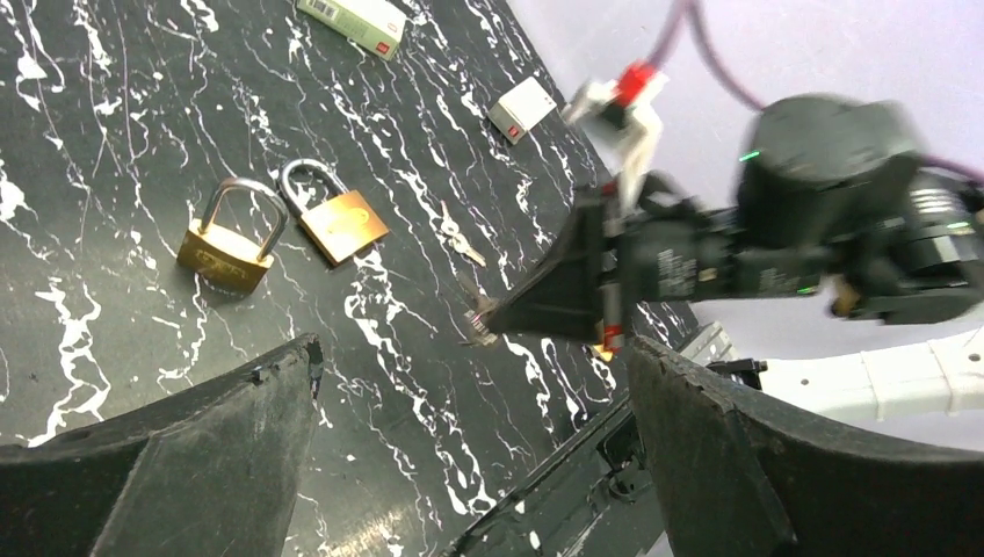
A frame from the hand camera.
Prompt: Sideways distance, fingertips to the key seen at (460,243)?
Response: left: 2.2 centimeters

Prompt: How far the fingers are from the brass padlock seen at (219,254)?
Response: 26.4 centimeters

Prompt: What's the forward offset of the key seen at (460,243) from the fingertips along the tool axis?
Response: 29.6 centimeters

